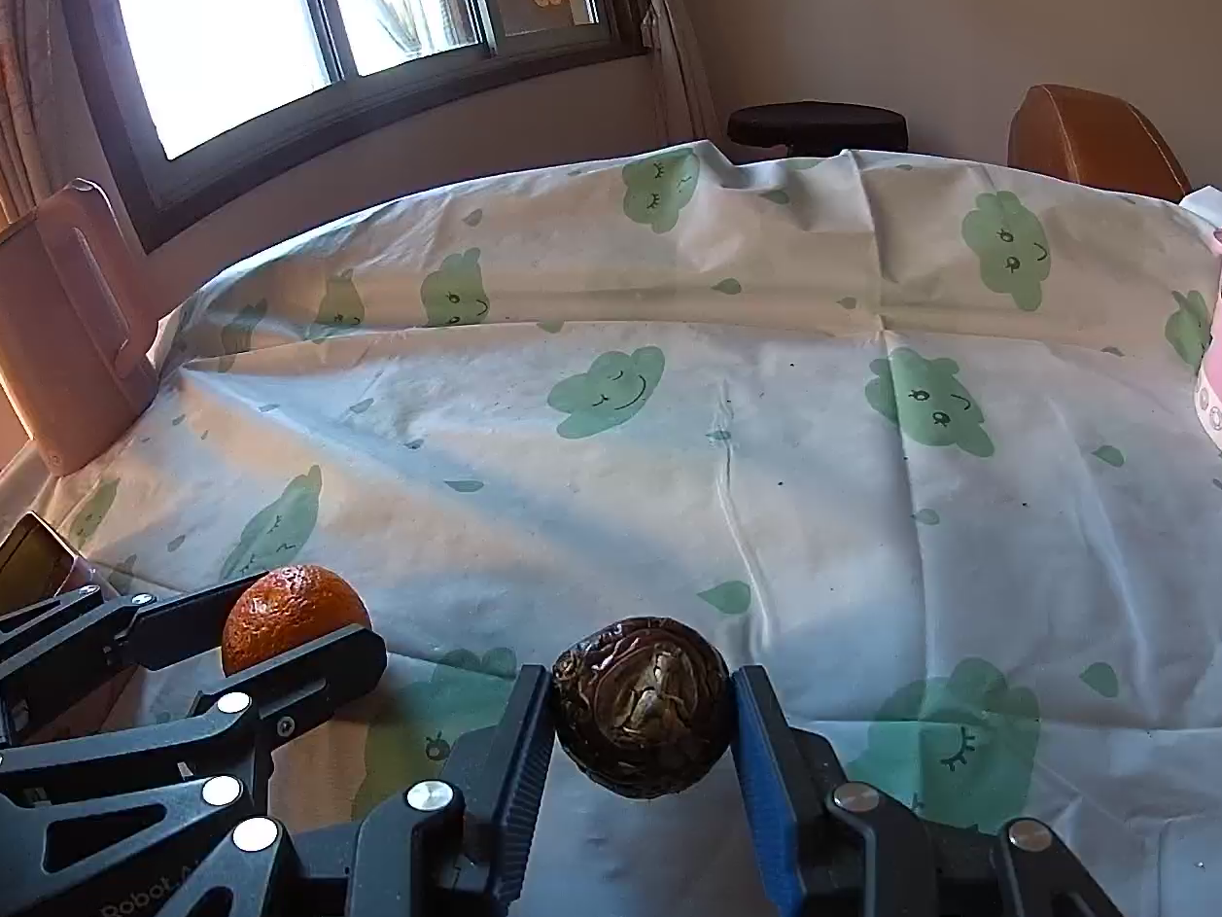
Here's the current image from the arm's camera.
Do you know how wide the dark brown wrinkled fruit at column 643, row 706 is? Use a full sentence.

For the dark brown wrinkled fruit at column 643, row 706, the width is 3.4 centimeters.

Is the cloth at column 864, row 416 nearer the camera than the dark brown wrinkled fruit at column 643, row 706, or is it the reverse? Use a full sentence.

Checking the cloth at column 864, row 416 against the dark brown wrinkled fruit at column 643, row 706, the one with less depth is the dark brown wrinkled fruit.

